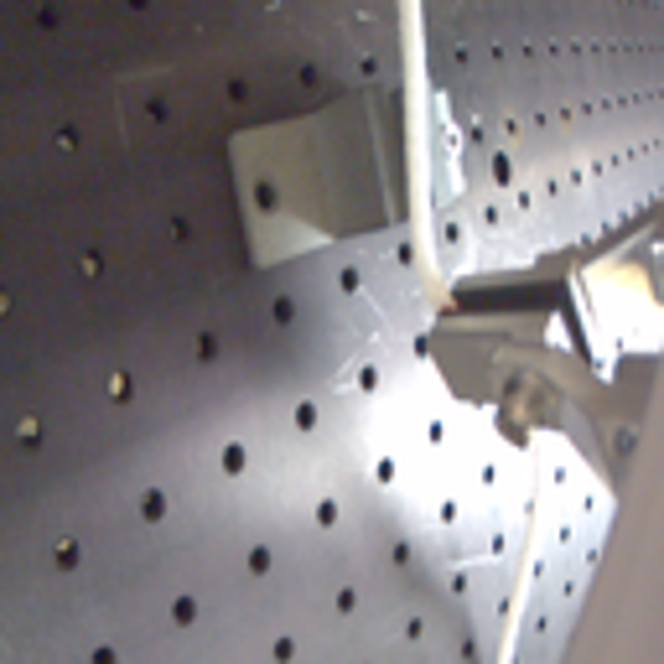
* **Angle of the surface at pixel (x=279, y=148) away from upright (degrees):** 89 deg
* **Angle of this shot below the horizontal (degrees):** 55 deg
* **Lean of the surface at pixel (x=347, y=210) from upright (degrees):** 1 deg
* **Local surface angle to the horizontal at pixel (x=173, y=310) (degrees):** 0 deg
